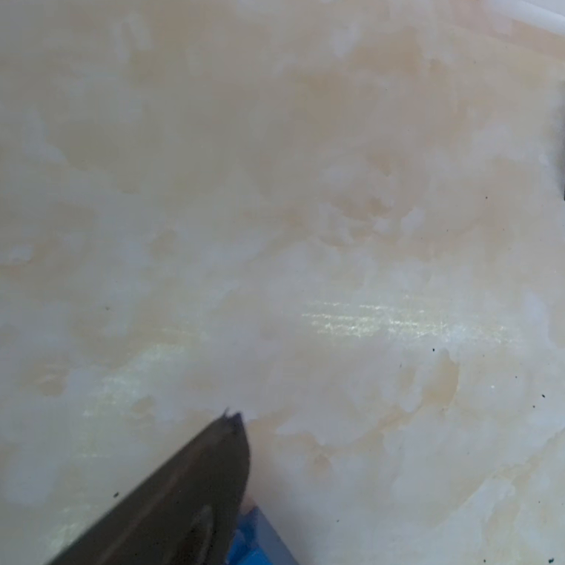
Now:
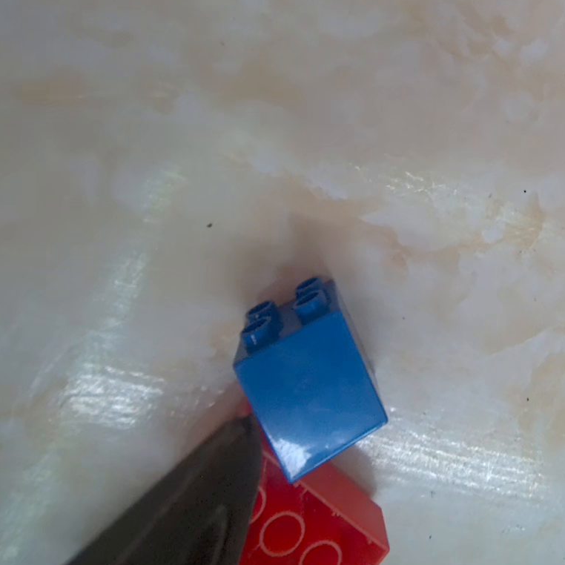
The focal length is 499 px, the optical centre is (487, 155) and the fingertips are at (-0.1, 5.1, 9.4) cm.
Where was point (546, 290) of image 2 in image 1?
[477, 439]
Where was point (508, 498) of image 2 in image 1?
out of view
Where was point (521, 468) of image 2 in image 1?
out of view
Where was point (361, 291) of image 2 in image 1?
[289, 508]
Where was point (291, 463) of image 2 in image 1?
out of view
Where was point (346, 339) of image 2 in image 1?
out of view
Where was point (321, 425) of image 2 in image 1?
out of view
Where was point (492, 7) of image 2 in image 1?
[365, 192]
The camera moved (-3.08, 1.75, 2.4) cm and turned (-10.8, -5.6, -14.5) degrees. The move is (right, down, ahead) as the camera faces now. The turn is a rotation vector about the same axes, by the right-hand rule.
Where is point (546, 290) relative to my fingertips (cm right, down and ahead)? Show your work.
In image 1: (477, 439)
Lens distortion: small
Without the rotation = (477, 439) rotated by (10.8, 5.6, 14.5) degrees = (471, 321)
Disparity in x = 471 - 546 = -75 px
Pixels from centre = 471 - 487 = -16 px
Depth = (focal length * move right - pixels from centre * move ahead) / disparity = (499 * (-3.08) - (-16) * 2.4) / (-75) = (-1536.92 - (-38.4)) / (-75) = -1498.52 / (-75) = 20.0 cm
Right of the camera ~ 2.4 cm
Down from the camera ~ 5.1 cm
Offset = (right, down, depth) - fingertips = (2.4, 5.1, 20.0) - (-0.1, 5.1, 9.4) = (2.5, 0.0, 10.6) cm
Between the fingers? no
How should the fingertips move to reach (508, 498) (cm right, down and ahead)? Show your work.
In image 1: out of view, so can't triangulate
Depth by eye ~ 20.5 cm
Right of the camera ~ 0.9 cm
Down from the camera ~ 13.2 cm
Offset = (right, down, depth) - fingertips = (0.9, 13.2, 20.5) - (-0.1, 5.1, 9.4) = (1.0, 8.1, 11.1) cm
Between the fingers? no
